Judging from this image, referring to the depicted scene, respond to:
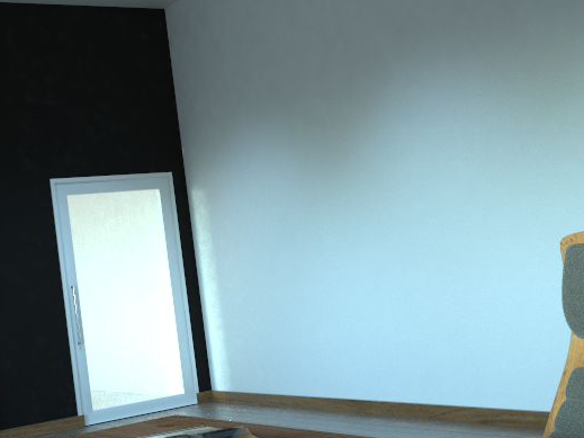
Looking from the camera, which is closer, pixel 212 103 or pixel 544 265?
pixel 544 265

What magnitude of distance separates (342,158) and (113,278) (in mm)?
2638

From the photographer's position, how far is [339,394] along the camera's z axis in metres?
7.63

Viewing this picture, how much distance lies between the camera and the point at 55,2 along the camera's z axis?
8759mm

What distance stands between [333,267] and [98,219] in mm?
2422

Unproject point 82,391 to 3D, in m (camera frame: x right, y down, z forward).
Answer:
(-1.82, 1.49, 8.53)

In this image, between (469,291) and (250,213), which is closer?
(469,291)

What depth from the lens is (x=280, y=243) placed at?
320 inches

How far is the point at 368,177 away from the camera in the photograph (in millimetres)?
7161

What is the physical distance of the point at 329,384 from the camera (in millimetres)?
7729

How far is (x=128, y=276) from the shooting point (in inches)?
351

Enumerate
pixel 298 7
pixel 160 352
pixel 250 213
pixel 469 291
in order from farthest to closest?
pixel 160 352 > pixel 250 213 > pixel 298 7 > pixel 469 291

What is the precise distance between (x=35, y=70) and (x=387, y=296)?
12.4ft

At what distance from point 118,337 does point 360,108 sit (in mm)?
3187

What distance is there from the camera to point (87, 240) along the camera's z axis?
28.7 feet

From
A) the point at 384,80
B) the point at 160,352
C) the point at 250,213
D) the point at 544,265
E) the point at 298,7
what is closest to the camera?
the point at 544,265

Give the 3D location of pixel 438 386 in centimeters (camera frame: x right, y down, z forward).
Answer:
(98, 113, 672)

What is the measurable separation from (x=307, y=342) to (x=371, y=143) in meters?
1.78

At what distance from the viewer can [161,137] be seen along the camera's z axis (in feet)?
30.3

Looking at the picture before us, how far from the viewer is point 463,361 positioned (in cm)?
651

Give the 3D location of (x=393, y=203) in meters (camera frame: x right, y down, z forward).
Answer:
(0.70, -0.11, 6.96)

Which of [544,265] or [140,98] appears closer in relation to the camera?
[544,265]

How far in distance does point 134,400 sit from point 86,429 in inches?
25.8
